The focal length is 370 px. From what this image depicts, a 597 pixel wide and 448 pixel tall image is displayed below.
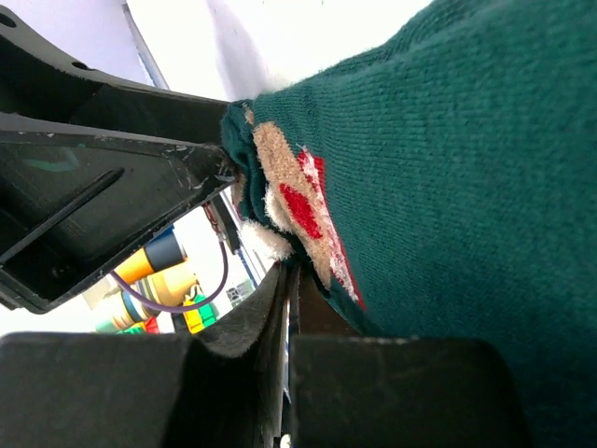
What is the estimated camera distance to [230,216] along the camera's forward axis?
385mm

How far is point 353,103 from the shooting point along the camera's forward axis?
6.8 cm

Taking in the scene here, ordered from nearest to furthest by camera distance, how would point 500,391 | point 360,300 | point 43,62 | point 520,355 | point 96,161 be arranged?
point 500,391 → point 520,355 → point 360,300 → point 96,161 → point 43,62

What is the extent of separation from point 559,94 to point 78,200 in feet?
0.422

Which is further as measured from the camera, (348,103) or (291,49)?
(291,49)

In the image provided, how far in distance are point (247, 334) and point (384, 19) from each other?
0.209 feet

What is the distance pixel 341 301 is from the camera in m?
0.105

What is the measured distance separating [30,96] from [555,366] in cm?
19.6

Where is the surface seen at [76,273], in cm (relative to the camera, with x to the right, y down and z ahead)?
(-8.3, 1.9, 13.1)

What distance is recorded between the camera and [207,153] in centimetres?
11.5

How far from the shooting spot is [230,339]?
71 mm

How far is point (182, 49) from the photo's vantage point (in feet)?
0.796

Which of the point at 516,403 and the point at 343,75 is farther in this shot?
the point at 343,75

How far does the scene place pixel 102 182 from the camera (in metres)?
0.117

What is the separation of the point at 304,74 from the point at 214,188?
4.7cm

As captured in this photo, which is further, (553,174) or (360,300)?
(360,300)

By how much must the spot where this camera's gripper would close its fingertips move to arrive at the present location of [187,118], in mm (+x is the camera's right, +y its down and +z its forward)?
(-45, -62, 5)

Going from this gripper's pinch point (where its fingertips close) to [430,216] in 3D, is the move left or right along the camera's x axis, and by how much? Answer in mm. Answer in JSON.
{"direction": "right", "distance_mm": 26}

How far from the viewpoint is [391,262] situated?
0.075 m

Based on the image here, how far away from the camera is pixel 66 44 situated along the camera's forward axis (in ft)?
1.731

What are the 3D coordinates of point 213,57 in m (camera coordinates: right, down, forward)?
(-0.045, -0.080, 0.178)

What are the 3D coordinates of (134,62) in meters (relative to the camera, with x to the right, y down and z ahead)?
(-0.281, -0.263, 0.596)

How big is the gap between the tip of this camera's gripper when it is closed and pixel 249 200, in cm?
3.5

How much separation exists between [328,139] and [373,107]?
0.017 metres

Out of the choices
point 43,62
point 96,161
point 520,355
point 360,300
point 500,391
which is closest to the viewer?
point 500,391

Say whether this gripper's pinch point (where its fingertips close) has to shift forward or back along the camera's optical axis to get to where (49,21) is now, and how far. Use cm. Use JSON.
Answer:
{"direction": "forward", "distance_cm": 34.8}

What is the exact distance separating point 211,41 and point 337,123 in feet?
0.408
